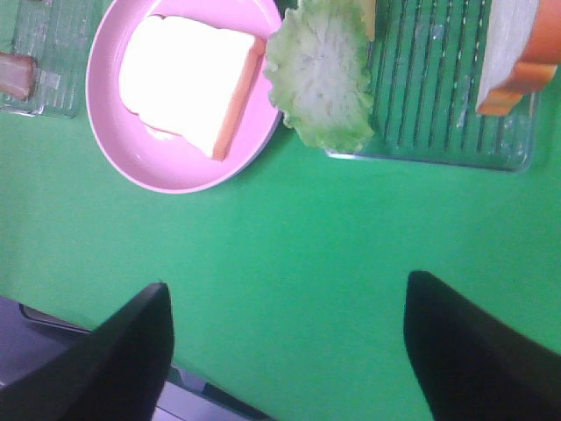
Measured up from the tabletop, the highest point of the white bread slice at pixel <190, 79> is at 0.026 m.
